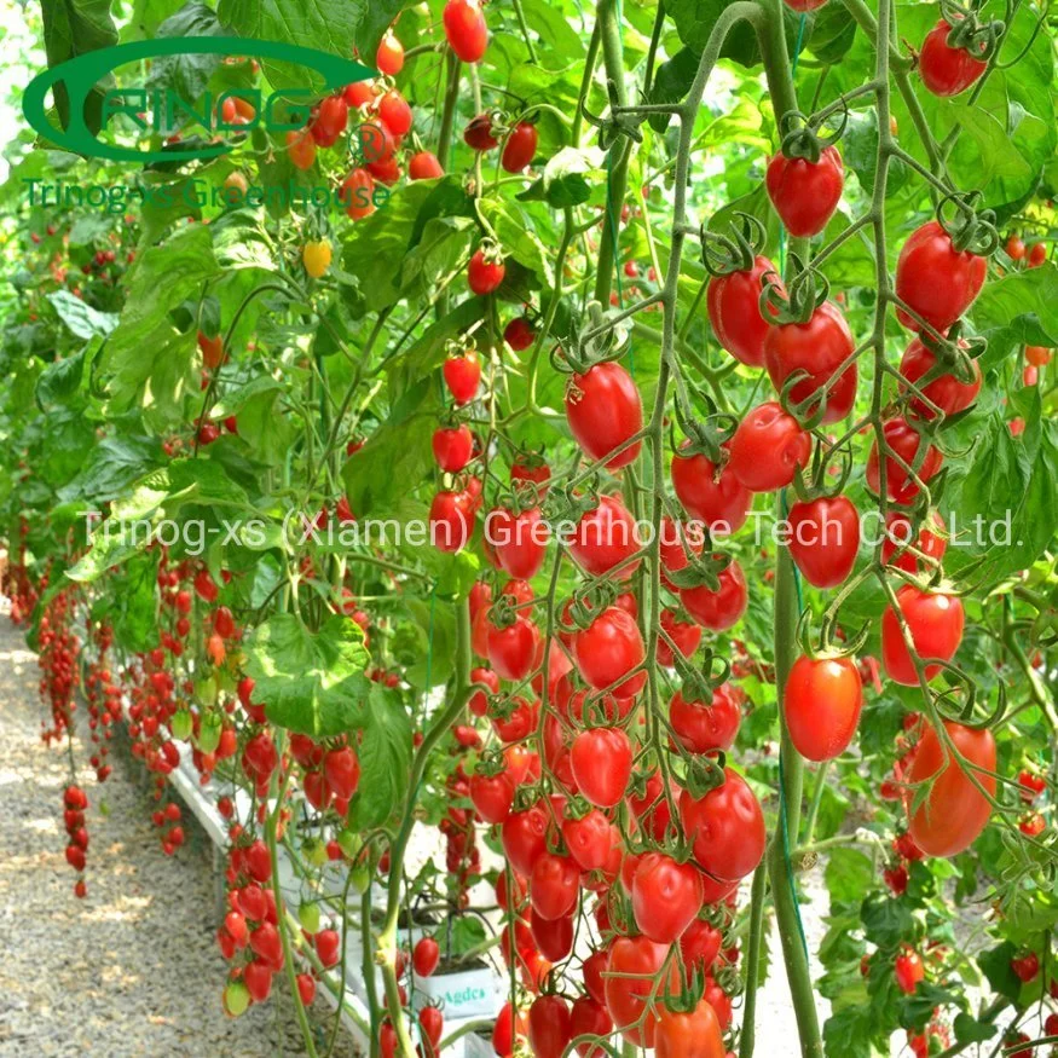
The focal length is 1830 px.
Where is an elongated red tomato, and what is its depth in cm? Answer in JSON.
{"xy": [952, 790], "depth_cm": 60.8}
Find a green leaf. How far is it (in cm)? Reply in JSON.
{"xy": [154, 335], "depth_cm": 119.5}
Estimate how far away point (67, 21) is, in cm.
63.1
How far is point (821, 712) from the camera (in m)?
0.597
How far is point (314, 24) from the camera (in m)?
0.683
